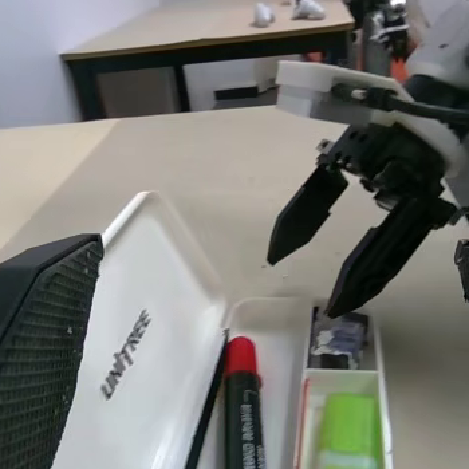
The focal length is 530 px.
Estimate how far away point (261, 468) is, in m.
0.221
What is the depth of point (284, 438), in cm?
24.0
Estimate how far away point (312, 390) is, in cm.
25.9
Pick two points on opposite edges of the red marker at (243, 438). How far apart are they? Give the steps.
Real span: about 1.6 cm
Edges: (225, 438), (261, 438)
Span in pixels = 261 - 225 = 36 px
